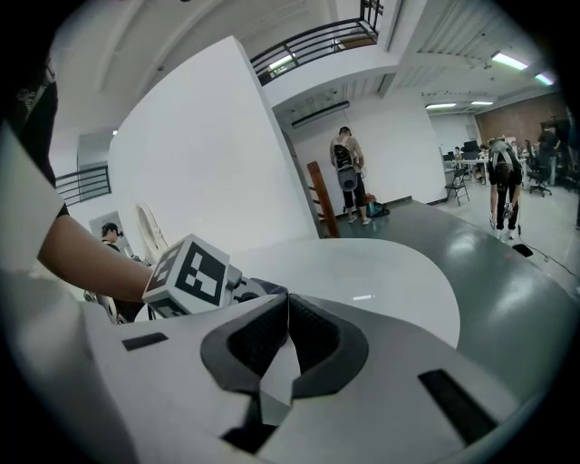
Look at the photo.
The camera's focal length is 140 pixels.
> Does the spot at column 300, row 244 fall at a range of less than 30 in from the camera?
yes
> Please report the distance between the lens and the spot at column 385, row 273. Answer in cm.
Somewhere near 23.9 cm.
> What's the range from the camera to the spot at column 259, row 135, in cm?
About 51.4 cm from the camera.
